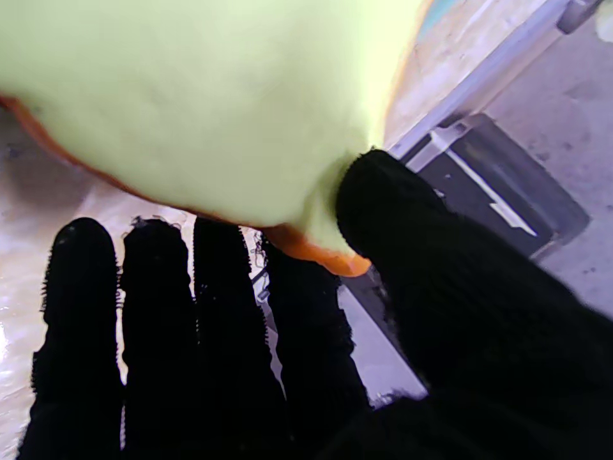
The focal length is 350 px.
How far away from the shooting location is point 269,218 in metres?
0.090

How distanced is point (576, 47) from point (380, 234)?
27.5cm

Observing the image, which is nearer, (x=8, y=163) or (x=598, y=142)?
(x=8, y=163)

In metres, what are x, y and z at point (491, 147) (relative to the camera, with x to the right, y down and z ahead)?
(0.133, -0.060, 0.269)

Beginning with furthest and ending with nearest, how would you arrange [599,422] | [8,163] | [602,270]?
1. [602,270]
2. [8,163]
3. [599,422]

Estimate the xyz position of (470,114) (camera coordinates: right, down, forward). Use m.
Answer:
(0.122, -0.087, 0.276)

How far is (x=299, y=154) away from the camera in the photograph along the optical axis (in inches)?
3.32

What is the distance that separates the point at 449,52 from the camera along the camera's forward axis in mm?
221

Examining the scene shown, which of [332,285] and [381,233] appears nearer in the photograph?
[381,233]

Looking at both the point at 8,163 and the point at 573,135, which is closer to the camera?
the point at 8,163

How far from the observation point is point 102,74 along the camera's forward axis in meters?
0.060

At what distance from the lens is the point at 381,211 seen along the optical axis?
0.240ft

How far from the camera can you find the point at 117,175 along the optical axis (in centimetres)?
6.9

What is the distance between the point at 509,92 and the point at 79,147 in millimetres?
290

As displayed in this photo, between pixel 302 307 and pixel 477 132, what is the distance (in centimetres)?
23.1

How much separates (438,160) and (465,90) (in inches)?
2.10

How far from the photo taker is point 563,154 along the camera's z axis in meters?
0.252

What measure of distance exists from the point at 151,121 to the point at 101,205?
0.301 ft

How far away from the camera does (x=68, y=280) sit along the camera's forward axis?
0.281 ft

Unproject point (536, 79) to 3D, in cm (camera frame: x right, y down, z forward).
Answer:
(16.0, -10.5, 26.1)

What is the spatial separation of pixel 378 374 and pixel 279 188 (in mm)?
238

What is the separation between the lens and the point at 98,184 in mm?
129

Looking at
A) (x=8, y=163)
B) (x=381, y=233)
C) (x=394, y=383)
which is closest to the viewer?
(x=381, y=233)
